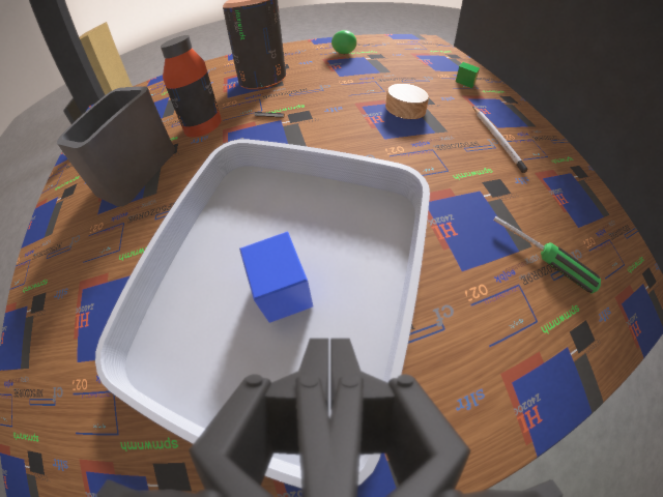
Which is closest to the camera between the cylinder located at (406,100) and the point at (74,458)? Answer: point at (74,458)
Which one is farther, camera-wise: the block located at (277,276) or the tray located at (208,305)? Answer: tray
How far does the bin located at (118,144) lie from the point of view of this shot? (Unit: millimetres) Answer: 202
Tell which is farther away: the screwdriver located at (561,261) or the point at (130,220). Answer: point at (130,220)
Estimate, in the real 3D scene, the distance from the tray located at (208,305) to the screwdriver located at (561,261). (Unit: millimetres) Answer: 262
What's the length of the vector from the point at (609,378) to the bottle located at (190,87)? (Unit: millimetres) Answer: 449
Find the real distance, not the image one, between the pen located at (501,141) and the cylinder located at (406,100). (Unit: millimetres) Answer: 113
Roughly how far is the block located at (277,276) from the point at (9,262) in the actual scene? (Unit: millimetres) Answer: 2262
